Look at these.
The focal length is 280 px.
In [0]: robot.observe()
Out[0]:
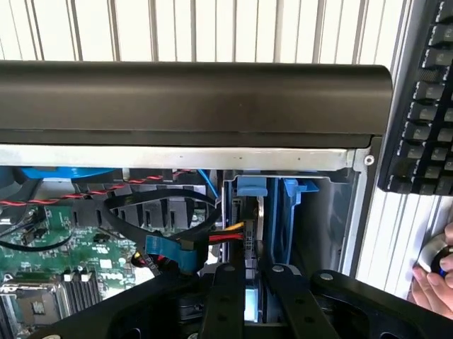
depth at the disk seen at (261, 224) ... 16.7cm
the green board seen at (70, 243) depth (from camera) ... 32.7cm
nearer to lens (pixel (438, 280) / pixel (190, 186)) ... pixel (190, 186)
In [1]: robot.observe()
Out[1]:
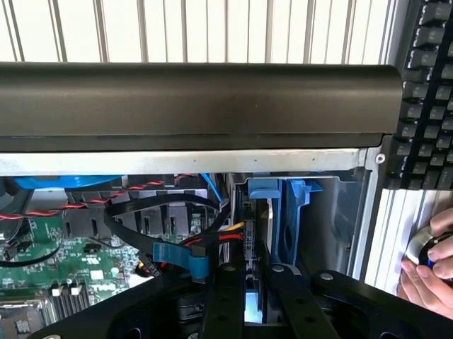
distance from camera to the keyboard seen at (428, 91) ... 26.4cm
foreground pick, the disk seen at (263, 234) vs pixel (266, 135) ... pixel (266, 135)
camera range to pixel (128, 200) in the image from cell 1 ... 21.0cm
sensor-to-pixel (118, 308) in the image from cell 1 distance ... 7.8cm
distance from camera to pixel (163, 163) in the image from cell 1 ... 12.9cm
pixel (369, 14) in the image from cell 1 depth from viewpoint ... 27.2cm
